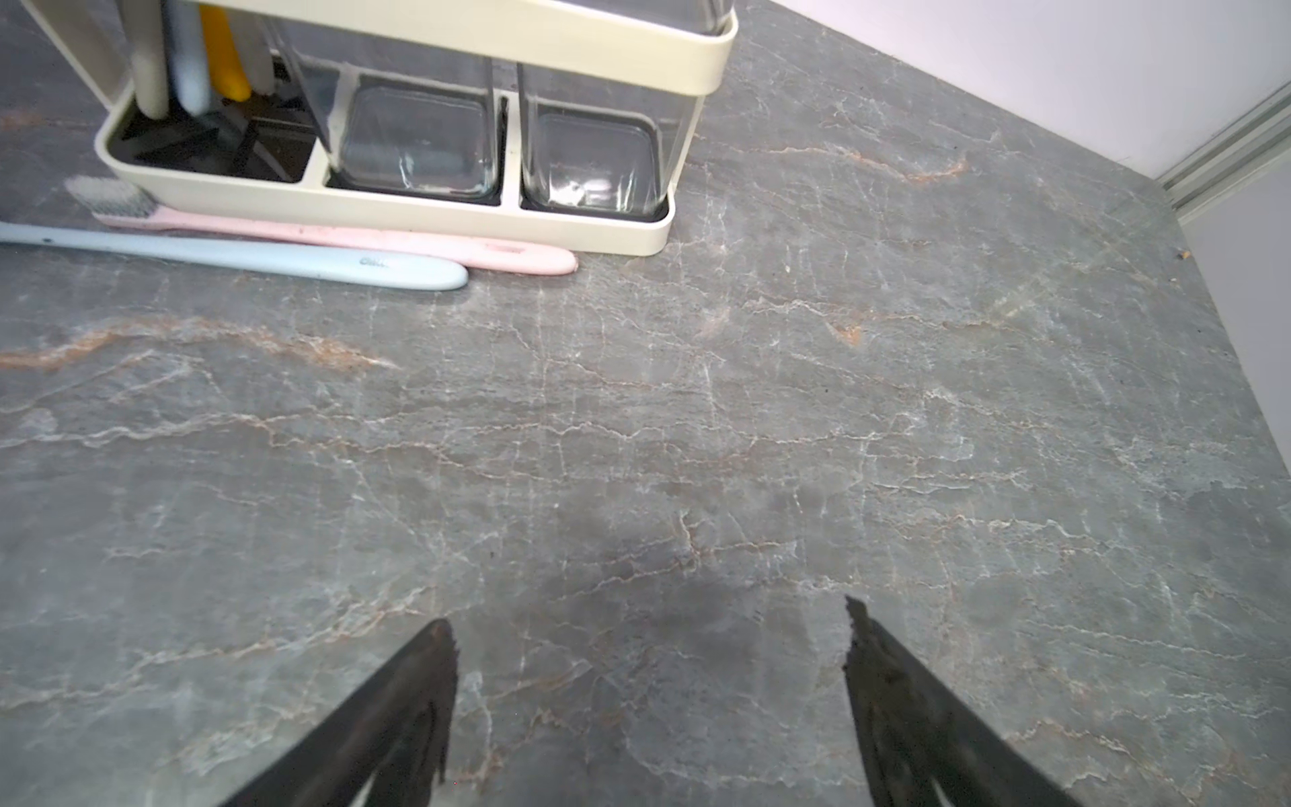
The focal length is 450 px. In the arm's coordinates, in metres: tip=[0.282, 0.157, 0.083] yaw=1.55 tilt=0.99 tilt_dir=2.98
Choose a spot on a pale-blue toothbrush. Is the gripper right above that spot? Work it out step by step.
Pale-blue toothbrush: pixel (244, 254)
Where the gripper would land: (607, 654)
Error right in the image ~ -0.153 m
Error up in the image ~ 0.128 m
Image right, in the arm's axes = (cos(yaw), sin(yaw)) = (cos(1.55), sin(1.55)) = (0.021, 1.000)
Image up, in the arm's axes = (-sin(yaw), cos(yaw)) = (-1.000, 0.021)
Move = error right * image right + error up * image up = -0.153 * (0.021, 1.000) + 0.128 * (-1.000, 0.021) = (-0.131, -0.150) m
Goal = tip + move = (0.282, 0.157) + (-0.131, -0.150) = (0.151, 0.007) m
Distance to move = sqrt((-0.131)**2 + (-0.150)**2) = 0.199 m
Lined up (within 0.02 m)? 0.199 >= 0.02, so no
